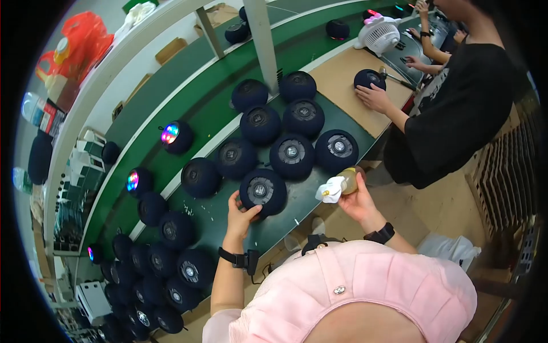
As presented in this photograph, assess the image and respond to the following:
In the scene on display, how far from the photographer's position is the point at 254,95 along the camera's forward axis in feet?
1.910

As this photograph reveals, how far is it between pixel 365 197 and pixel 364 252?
0.193 meters

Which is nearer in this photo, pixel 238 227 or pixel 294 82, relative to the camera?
pixel 238 227

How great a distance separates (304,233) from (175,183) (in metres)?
0.954

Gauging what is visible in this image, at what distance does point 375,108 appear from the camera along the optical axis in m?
0.517

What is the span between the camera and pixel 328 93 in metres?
0.616

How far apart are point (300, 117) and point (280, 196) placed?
25.1 cm

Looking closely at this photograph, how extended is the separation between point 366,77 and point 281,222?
61.0cm

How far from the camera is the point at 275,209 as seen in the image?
21.11 inches

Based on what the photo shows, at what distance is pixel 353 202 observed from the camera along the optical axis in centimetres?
43.2

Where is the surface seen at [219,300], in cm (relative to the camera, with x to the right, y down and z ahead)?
(-14.4, 29.2, 30.7)

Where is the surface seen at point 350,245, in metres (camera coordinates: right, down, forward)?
(0.115, 0.121, 0.261)

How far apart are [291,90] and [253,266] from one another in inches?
21.74

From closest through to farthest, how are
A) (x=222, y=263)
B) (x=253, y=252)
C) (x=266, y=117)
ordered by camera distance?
(x=222, y=263) < (x=253, y=252) < (x=266, y=117)

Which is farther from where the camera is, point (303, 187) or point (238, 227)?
point (303, 187)

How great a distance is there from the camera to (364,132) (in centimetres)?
57.6

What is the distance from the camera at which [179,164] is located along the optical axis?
2.051 feet

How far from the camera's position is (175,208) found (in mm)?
575

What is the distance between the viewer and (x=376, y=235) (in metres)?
0.337

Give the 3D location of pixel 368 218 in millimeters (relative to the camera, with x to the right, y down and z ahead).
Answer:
(206, 109, 373)

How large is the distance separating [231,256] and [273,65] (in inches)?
23.02

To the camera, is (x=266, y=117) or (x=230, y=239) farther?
(x=266, y=117)

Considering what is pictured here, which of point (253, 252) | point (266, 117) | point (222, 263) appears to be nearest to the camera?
point (222, 263)
